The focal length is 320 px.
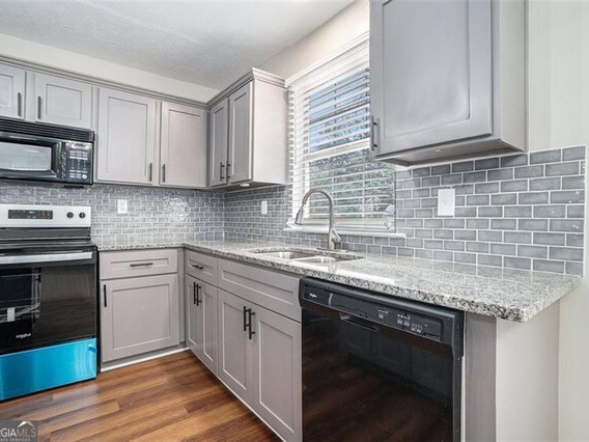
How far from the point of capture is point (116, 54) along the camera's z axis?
270 cm

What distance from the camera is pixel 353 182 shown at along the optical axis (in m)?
2.01

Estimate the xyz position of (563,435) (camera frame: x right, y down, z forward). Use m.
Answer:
(0.96, 0.76, 1.11)

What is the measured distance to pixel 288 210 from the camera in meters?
2.50

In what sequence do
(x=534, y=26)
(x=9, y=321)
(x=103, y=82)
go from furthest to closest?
(x=103, y=82), (x=9, y=321), (x=534, y=26)

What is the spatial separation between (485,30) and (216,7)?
5.61 ft

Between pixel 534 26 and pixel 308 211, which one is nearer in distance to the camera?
pixel 534 26

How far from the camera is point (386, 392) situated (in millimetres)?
1000

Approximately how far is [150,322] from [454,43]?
266cm

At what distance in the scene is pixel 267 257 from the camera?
170cm

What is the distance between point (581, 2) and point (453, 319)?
1192mm

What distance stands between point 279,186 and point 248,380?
56.1 inches

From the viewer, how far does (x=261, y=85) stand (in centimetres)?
238

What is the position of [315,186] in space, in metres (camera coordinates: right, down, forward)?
(0.16, -0.25, 2.32)

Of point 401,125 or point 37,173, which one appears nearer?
point 401,125

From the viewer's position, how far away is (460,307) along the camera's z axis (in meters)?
0.80

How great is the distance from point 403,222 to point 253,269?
32.7 inches

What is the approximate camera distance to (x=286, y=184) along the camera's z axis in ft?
8.23

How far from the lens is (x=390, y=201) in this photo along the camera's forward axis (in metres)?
1.75

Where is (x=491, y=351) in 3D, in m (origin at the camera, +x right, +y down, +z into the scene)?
(0.49, 0.32, 0.78)

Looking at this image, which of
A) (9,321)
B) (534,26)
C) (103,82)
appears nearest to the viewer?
(534,26)

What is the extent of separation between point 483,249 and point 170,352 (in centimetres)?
249

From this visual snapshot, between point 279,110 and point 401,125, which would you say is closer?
point 401,125
